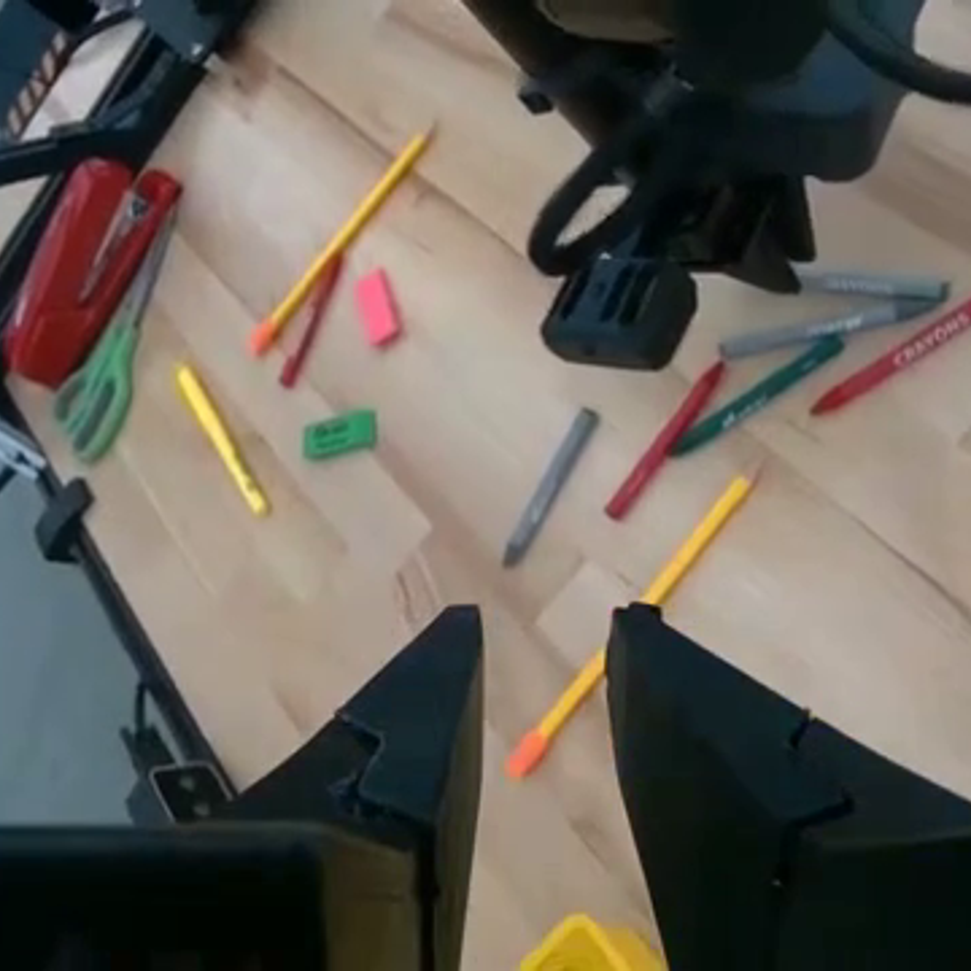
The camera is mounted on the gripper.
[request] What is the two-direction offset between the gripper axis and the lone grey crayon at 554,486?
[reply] You'd move 1.2 in to the right and 3.7 in down.
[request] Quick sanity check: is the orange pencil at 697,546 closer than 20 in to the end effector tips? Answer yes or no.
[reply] yes
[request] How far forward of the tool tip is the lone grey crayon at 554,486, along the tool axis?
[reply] Approx. 12.2 in.
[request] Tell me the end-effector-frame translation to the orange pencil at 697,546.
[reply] Using the gripper's own axes, the move from the fingertips to the orange pencil at 697,546 is 3.5 in to the right, 4.0 in down and 10.2 in forward.
